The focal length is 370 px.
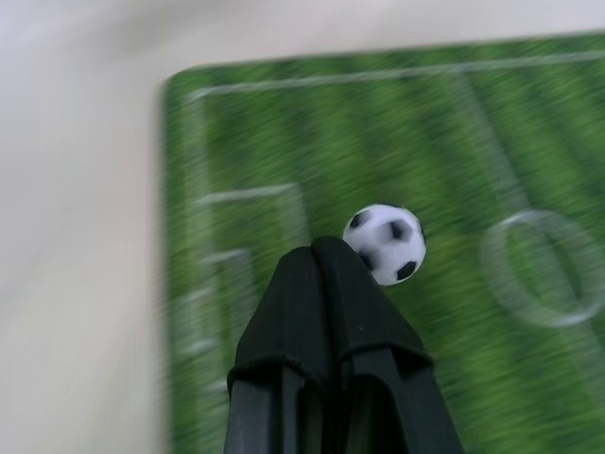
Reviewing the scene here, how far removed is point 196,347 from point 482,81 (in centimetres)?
15.2

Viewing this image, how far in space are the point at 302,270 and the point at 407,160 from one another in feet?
0.259

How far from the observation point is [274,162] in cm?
13.6

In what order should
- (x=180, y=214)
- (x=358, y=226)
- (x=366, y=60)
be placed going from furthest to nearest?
(x=366, y=60) → (x=180, y=214) → (x=358, y=226)

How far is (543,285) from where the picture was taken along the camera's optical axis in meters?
0.119

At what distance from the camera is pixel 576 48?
16.7 cm

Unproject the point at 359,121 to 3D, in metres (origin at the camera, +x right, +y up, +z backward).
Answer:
(0.024, 0.041, -0.146)

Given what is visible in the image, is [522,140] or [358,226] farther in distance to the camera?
[522,140]

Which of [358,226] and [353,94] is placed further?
[353,94]

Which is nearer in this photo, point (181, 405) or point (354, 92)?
point (181, 405)

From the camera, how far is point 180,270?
0.387 ft

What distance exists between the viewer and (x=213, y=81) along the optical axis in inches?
6.02

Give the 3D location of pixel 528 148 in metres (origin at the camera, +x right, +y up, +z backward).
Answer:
(0.089, 0.030, -0.142)

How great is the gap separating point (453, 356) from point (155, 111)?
0.137 metres

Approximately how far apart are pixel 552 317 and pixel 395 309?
7.7 centimetres

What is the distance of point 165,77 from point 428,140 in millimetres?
110

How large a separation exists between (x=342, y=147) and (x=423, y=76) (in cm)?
5.3

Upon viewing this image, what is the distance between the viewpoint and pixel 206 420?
0.329ft

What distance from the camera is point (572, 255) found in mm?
123

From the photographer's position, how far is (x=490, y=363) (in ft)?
0.354

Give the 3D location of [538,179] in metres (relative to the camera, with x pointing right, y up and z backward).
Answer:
(0.089, 0.017, -0.136)

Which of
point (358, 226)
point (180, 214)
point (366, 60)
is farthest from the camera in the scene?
point (366, 60)

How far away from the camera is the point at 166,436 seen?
99 mm
